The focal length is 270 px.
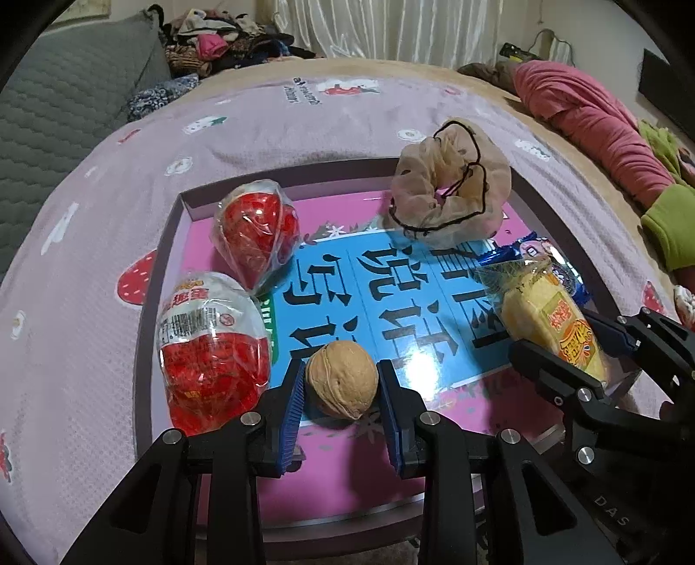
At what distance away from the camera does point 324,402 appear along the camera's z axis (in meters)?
0.103

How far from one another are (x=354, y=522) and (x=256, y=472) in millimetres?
64

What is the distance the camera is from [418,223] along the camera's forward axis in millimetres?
168

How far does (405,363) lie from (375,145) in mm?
222

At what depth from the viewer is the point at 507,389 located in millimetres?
125

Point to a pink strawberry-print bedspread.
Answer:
(87, 209)

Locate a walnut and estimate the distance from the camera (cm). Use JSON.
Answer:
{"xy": [342, 379], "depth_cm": 10.2}

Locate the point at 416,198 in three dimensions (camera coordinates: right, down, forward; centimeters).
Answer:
(5.1, -6.9, 17.3)

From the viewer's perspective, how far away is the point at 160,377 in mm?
116

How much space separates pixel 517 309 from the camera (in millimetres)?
110

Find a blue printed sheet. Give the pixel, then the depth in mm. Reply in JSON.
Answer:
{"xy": [391, 304], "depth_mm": 154}

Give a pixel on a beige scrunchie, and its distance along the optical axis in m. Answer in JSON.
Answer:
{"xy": [448, 196], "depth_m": 0.168}

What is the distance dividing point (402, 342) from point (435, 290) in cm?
4.2

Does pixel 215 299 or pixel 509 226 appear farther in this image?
pixel 509 226

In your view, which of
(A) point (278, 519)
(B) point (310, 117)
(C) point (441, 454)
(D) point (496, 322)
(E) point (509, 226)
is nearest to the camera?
(C) point (441, 454)

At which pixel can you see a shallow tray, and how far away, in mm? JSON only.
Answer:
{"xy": [157, 278], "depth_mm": 135}

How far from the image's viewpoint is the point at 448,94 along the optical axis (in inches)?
17.74

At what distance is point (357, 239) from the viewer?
0.182 metres

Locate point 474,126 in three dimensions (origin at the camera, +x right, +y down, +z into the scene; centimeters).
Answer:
(10.1, -13.1, 15.7)

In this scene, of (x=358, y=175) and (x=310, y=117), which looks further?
(x=310, y=117)

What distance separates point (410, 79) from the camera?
52.5 centimetres

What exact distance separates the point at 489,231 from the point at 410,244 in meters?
0.057
